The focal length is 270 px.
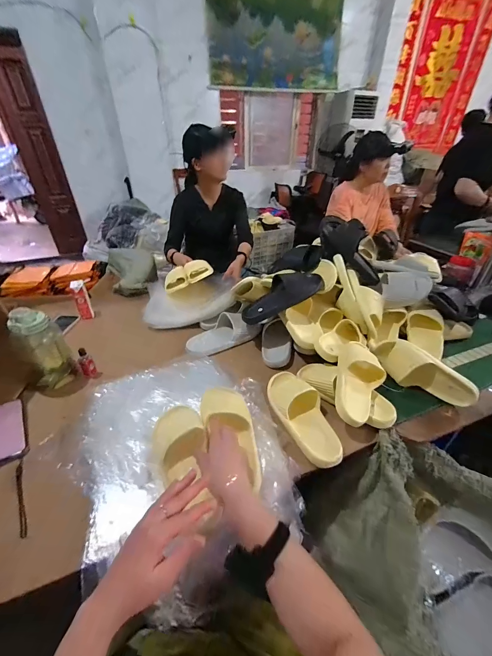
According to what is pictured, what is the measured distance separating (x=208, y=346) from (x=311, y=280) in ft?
1.273

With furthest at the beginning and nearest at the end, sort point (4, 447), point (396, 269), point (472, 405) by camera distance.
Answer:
point (396, 269) → point (472, 405) → point (4, 447)

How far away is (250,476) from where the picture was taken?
488 mm

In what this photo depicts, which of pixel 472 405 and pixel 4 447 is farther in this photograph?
pixel 472 405

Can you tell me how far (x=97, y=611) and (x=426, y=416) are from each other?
71.8 centimetres

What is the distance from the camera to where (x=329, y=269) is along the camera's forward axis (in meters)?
0.884

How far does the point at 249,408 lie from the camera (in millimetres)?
623

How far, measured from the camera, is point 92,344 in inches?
42.63

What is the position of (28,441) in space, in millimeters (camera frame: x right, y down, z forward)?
(-477, 248, 589)

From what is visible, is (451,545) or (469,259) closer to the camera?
(451,545)

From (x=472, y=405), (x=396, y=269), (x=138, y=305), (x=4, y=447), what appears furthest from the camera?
(x=138, y=305)

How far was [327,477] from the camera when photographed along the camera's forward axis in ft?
2.062

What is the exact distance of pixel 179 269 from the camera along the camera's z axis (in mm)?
1172

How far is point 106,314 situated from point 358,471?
3.390ft

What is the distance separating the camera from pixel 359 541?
572 mm

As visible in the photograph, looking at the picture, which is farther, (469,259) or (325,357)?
(469,259)

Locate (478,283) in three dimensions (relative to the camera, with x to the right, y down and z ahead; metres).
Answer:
(1.101, -0.209, 1.268)

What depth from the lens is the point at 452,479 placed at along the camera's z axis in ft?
2.025

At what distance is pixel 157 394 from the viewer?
67.4 cm

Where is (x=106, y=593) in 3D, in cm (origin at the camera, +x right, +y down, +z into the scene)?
(-15.7, 29.9, 30.2)

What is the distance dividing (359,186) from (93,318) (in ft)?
5.429

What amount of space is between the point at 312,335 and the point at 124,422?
0.570 m

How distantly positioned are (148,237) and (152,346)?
1.805 meters
